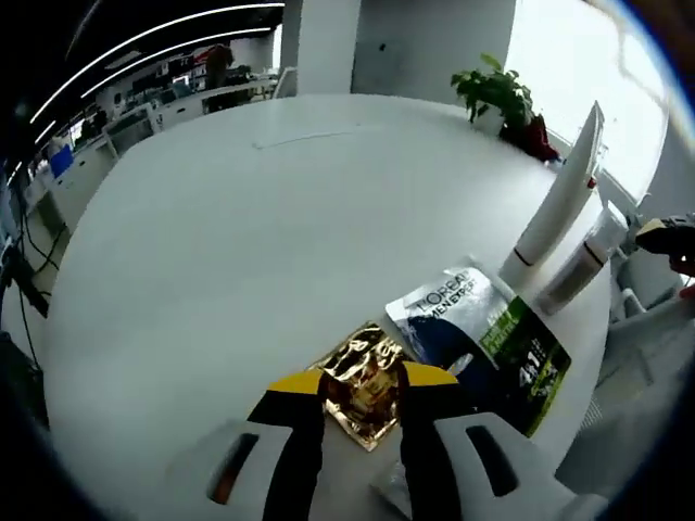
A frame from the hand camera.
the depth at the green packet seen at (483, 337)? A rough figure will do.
The green packet seen at (483, 337) sits about 145 millimeters away.

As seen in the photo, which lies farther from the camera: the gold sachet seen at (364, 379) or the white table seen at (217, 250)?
The white table is more distant.

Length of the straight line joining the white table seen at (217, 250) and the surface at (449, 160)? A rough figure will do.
Looks like 406 millimeters.

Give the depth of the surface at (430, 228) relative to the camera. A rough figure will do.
That's 229 millimeters.

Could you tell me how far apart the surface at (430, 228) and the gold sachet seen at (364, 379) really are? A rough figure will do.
165 millimeters

